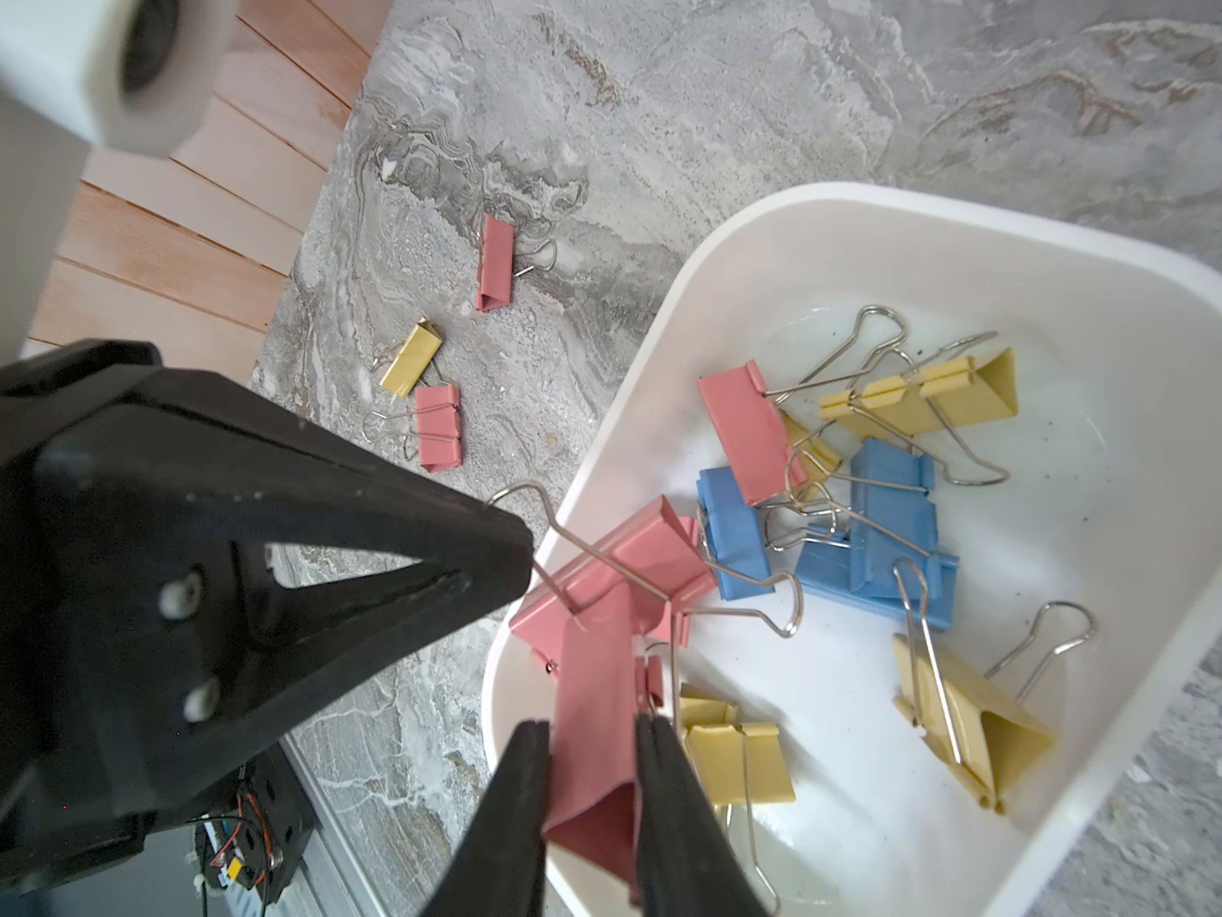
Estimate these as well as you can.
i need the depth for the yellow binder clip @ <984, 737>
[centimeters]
14.5
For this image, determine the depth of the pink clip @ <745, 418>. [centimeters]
20.3
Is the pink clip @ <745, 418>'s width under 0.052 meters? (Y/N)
Y
